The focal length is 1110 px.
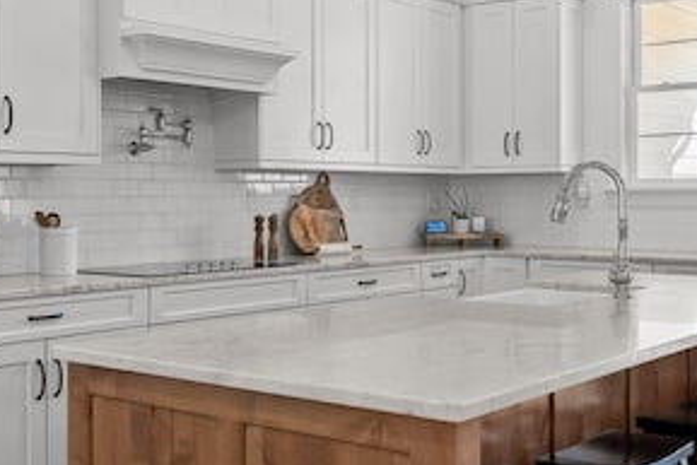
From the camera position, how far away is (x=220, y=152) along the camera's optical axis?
5.53m

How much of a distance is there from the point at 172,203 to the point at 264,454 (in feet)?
10.6

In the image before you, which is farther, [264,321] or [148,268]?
[148,268]

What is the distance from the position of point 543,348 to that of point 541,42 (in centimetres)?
431

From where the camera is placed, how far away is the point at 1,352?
12.7ft

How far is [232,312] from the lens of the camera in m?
4.78

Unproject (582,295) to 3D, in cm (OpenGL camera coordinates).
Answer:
(82, -22, -394)

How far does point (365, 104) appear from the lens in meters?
6.10

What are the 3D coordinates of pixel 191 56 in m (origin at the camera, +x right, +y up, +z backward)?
(-0.68, 0.76, -4.76)

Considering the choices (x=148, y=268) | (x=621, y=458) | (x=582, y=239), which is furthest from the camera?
(x=582, y=239)

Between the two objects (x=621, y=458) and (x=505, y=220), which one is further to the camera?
(x=505, y=220)

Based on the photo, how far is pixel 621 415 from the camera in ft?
11.3

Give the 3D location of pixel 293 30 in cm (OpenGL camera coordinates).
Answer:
(-28, 103, -559)

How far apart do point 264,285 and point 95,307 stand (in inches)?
38.8

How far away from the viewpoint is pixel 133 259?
16.8 ft

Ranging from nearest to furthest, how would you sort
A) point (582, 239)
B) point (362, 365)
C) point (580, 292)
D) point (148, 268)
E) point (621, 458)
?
point (362, 365), point (621, 458), point (580, 292), point (148, 268), point (582, 239)

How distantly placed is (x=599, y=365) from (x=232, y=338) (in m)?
0.85

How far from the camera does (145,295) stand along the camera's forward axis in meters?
4.36

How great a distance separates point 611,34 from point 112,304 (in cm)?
370

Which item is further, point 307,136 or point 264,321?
point 307,136

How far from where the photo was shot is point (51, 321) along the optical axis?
4.02m

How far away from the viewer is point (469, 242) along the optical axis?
6896 millimetres

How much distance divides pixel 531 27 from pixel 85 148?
3.13 m
